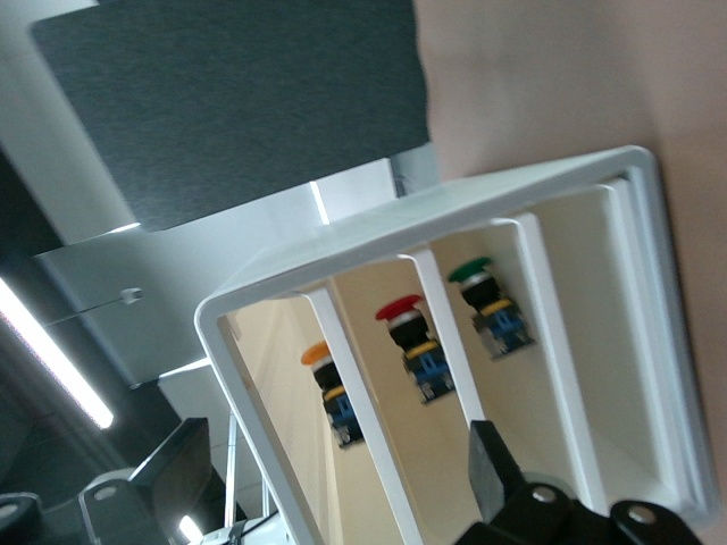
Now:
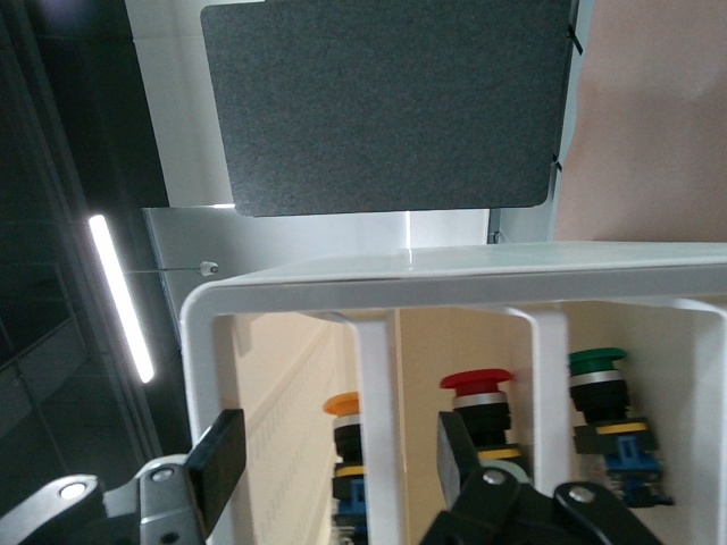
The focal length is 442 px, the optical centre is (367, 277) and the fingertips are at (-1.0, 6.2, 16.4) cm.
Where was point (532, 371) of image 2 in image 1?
[423, 289]
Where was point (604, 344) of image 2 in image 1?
[474, 255]
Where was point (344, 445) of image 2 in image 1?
[324, 380]
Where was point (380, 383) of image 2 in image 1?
[336, 329]
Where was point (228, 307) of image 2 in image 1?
[222, 310]
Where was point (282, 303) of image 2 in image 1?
[255, 297]
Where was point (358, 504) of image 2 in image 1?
[345, 411]
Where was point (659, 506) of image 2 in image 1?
[527, 346]
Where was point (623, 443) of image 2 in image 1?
[498, 316]
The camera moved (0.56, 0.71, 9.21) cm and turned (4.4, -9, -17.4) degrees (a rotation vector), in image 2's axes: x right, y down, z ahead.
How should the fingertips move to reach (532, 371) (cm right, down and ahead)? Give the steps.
In image 1: (423, 289)
Lens distortion: small
With the camera's turn undone = (423, 289) rotated by (-4.4, 9, 17.4) degrees = (483, 351)
Disparity in x = 483 - 532 = -49 px
Pixels from centre = 483 - 367 = 116 px
Depth = (focal length * move right - pixels from centre * move ahead) / disparity = (442 * 0.56 - 116 * 9.21) / (-49) = (247.52 - 1068.36) / (-49) = -820.84 / (-49) = 16.8 cm
Right of the camera = (x - centre x) * depth / focal length = (532 - 367) * 16.8 / 442 = 6.3 cm
Down from the camera = (y - centre y) * depth / focal length = (371 - 277) * 16.8 / 442 = 3.6 cm
From the fingertips = (right, down, depth) - fingertips = (6.3, 3.6, 16.8) - (-1.0, 6.2, 16.4) = (7.3, -2.6, 0.4) cm
If I closed now, would that point be between the fingertips? no
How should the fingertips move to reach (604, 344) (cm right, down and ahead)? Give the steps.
In image 1: (474, 255)
Lens distortion: small
With the camera's turn undone = (474, 255) rotated by (-4.4, 9, 17.4) degrees = (547, 334)
Disparity in x = 547 - 604 = -57 px
Pixels from centre = 547 - 367 = 180 px
Depth = (focal length * move right - pixels from centre * move ahead) / disparity = (442 * 0.56 - 180 * 9.21) / (-57) = (247.52 - 1657.8) / (-57) = -1410.28 / (-57) = 24.7 cm
Right of the camera ≈ 13.4 cm
Down from the camera ≈ 3.8 cm
From the fingertips = (right, down, depth) - fingertips = (13.4, 3.8, 24.7) - (-1.0, 6.2, 16.4) = (14.4, -2.4, 8.3) cm
If I closed now, would that point be between the fingertips? no
